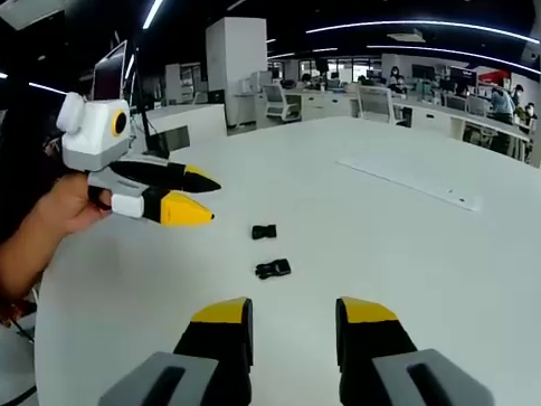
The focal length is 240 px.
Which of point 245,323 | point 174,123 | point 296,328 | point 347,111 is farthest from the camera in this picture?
point 347,111

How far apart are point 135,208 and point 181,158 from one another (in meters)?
0.455

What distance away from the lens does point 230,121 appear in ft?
14.799

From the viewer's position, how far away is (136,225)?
0.319 meters

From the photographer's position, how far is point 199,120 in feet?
6.672

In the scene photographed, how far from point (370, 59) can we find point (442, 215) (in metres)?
5.442

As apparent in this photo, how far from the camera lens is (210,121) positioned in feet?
6.884

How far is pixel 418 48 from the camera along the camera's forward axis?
347.2 centimetres

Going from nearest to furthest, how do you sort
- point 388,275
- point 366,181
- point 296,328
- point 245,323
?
1. point 245,323
2. point 296,328
3. point 388,275
4. point 366,181

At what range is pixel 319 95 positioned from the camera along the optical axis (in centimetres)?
284.1

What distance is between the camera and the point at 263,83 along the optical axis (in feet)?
12.577

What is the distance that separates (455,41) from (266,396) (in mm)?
5505

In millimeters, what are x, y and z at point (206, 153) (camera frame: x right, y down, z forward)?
(-182, -137, 642)

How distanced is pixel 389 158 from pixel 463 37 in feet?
15.913

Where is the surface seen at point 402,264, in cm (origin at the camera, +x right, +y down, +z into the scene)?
(14.0, 6.6, 21.9)

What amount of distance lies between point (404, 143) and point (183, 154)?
2.177 ft

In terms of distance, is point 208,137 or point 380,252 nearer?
point 380,252

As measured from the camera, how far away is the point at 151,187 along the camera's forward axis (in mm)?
211

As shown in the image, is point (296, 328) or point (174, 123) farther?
point (174, 123)

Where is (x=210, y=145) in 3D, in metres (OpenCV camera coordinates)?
(-0.191, -0.178, 0.720)

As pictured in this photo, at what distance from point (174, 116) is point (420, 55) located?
4901 millimetres

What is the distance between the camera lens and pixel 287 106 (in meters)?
3.239

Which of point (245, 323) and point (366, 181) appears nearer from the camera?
point (245, 323)
